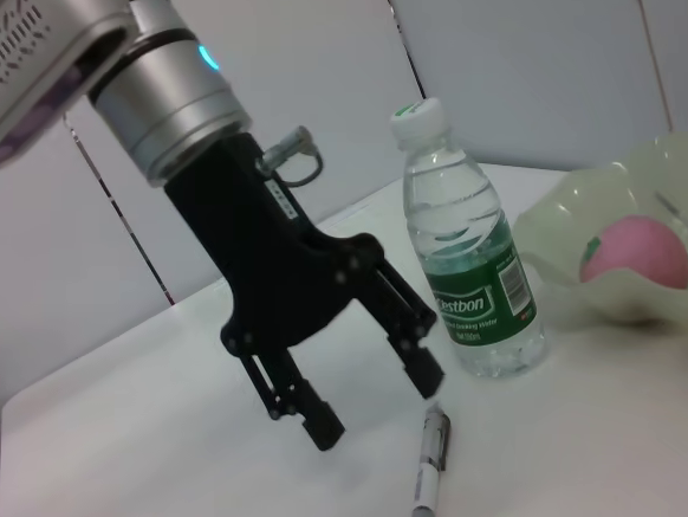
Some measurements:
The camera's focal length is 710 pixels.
Query: How much greater is the camera distance to the point at (661, 79) than to the point at (473, 389) in cm?
Result: approx. 11.0cm
Query: Which is more close to camera, the point at (544, 432) or the point at (336, 234)?
Result: the point at (544, 432)
Query: Distance, the point at (336, 234) to the point at (20, 97) in cm?
Result: approx. 56.4cm
Query: Estimate the camera's range to the point at (179, 479). (Unit: cm)
Result: approx. 50.6cm
Query: Based on this photo, what's the distance between the point at (179, 479) and the point at (493, 504) in cm?
Result: approx. 23.9cm
Query: Let me know the depth of the point at (493, 504). (Unit: cm)
Result: approx. 36.7cm
Query: I want to know how far the point at (20, 97) is from the camera. (Unit: cm)
Result: approx. 29.0cm
Query: How far are the point at (544, 432) and the point at (661, 79) from each other in cm?
Result: approx. 32.6cm
